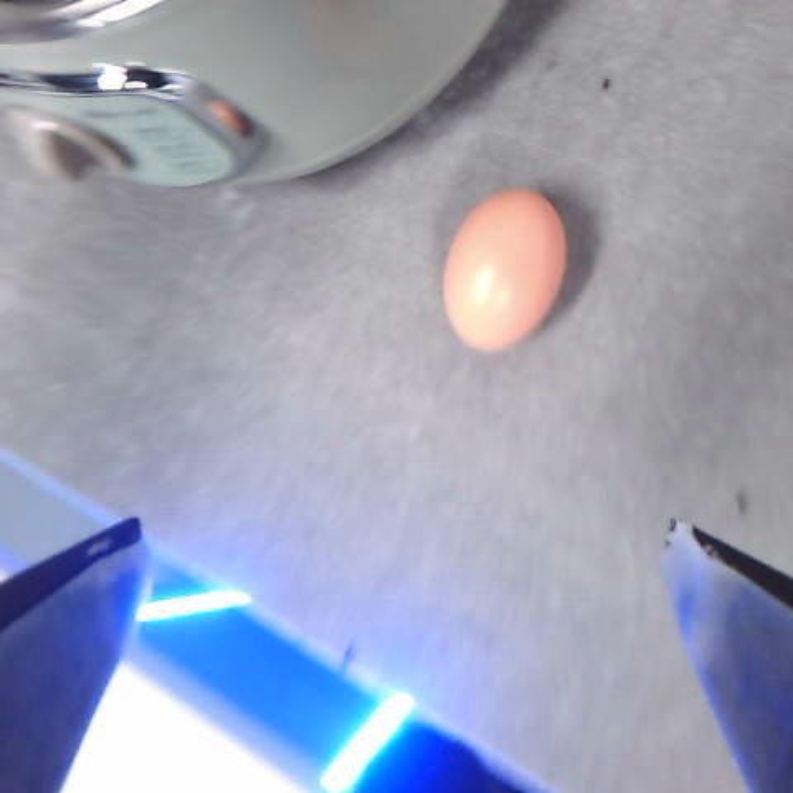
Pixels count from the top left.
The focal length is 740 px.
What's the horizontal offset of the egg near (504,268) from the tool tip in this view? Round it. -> Right 3 centimetres
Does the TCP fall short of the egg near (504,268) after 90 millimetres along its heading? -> Yep
